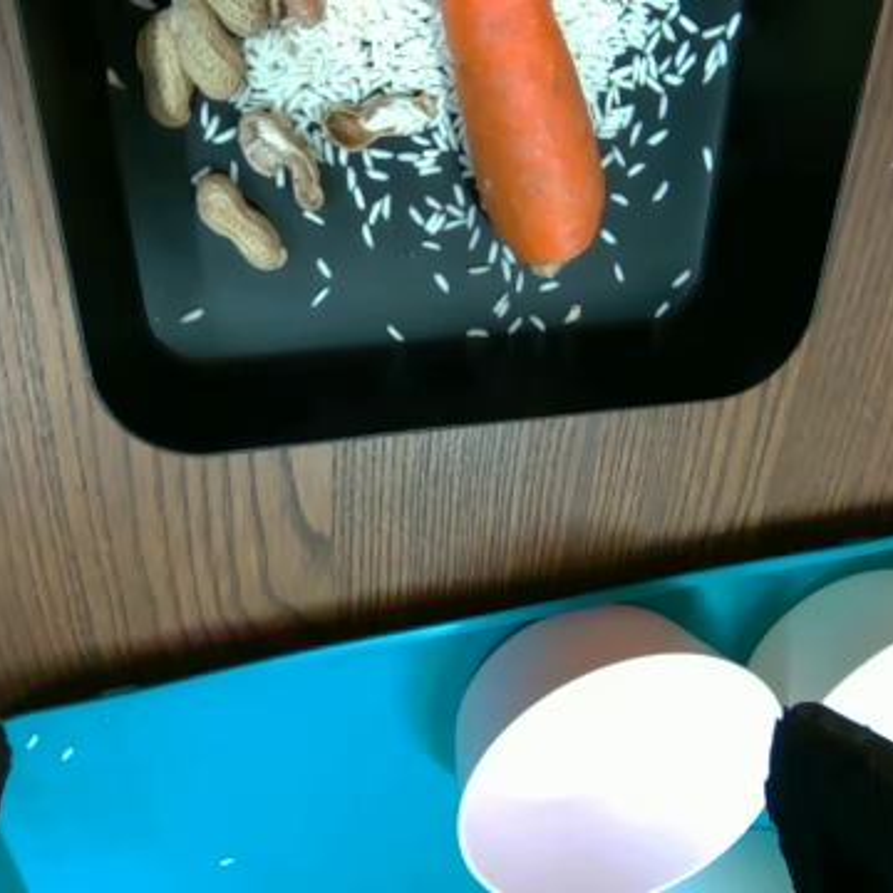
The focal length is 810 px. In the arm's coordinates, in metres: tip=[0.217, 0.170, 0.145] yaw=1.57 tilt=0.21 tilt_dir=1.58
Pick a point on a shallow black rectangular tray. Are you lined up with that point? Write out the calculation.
Shallow black rectangular tray: pixel (279, 380)
Going straight down, the gripper lands at: (274, 338)
Offset right in the image ≈ 0.000 m
Offset up in the image ≈ -0.011 m
Image right, in the arm's axes = (cos(yaw), sin(yaw)) = (cos(1.57), sin(1.57)) = (0.001, 1.000)
Image up, in the arm's axes = (-sin(yaw), cos(yaw)) = (-1.000, 0.001)
Move = offset right × image right + offset up × image up = 0.000 × (0.001, 1.000) + (-0.011) × (-1.000, 0.001) = (0.011, 0.000) m
New position = tip + move = (0.217, 0.170) + (0.011, 0.000) = (0.228, 0.170) m
Distance to move = √(0.011² + 0.000²) = 0.011 m
Lined up (within 0.02 m)? 0.011 < 0.02, so yes
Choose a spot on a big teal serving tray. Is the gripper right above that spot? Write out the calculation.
Big teal serving tray: pixel (251, 777)
Going straight down, the gripper lands at: (274, 338)
Offset right in the image ≈ -0.018 m
Offset up in the image ≈ -0.171 m
Image right, in the arm's axes = (cos(yaw), sin(yaw)) = (cos(1.57), sin(1.57)) = (0.001, 1.000)
Image up, in the arm's axes = (-sin(yaw), cos(yaw)) = (-1.000, 0.001)
Move = offset right × image right + offset up × image up = -0.018 × (0.001, 1.000) + (-0.171) × (-1.000, 0.001) = (0.171, -0.018) m
New position = tip + move = (0.217, 0.170) + (0.171, -0.018) = (0.388, 0.152) m
Distance to move = √(0.171² + (-0.018)²) = 0.172 m
Lined up (within 0.02 m)? 0.172 ≥ 0.02, so no
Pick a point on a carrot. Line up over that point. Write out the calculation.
Carrot: pixel (527, 115)
Going straight down, the gripper lands at: (274, 338)
Offset right in the image ≈ 0.059 m
Offset up in the image ≈ 0.060 m
Image right, in the arm's axes = (cos(yaw), sin(yaw)) = (cos(1.57), sin(1.57)) = (0.001, 1.000)
Image up, in the arm's axes = (-sin(yaw), cos(yaw)) = (-1.000, 0.001)
Move = offset right × image right + offset up × image up = 0.059 × (0.001, 1.000) + 0.060 × (-1.000, 0.001) = (-0.060, 0.059) m
New position = tip + move = (0.217, 0.170) + (-0.060, 0.059) = (0.157, 0.229) m
Distance to move = √((-0.060)² + 0.059²) = 0.084 m
Lined up to begin with (within 0.02 m)? 0.084 ≥ 0.02, so no
